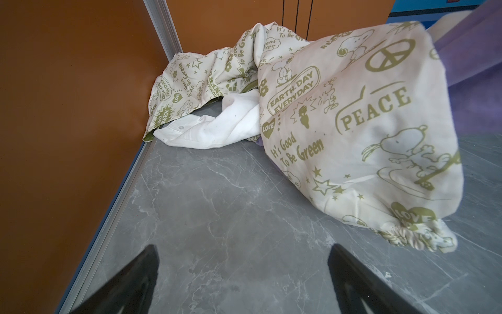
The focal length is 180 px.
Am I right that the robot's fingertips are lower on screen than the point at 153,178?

yes

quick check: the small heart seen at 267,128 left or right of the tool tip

right

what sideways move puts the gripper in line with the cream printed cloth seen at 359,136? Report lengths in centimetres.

10.3 centimetres to the right

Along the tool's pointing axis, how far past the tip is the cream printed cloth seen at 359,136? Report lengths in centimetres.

8.3 centimetres

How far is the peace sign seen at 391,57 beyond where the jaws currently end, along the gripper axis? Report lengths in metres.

0.097 metres

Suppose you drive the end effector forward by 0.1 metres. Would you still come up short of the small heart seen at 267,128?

yes

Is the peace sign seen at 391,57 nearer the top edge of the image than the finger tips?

yes

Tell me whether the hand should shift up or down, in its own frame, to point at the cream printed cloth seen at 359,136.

up

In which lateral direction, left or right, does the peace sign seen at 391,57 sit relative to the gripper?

right

